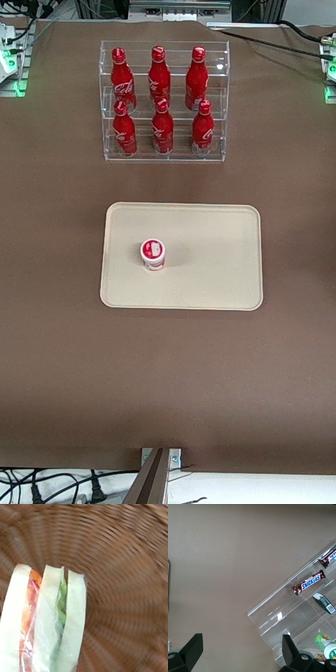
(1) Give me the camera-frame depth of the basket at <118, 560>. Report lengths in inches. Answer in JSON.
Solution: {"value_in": 11.5}
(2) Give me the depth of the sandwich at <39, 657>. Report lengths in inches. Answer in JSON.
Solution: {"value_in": 5.0}
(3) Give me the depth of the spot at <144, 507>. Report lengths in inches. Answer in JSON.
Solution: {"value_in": 9.5}
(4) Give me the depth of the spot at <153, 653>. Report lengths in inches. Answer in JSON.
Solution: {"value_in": 11.7}
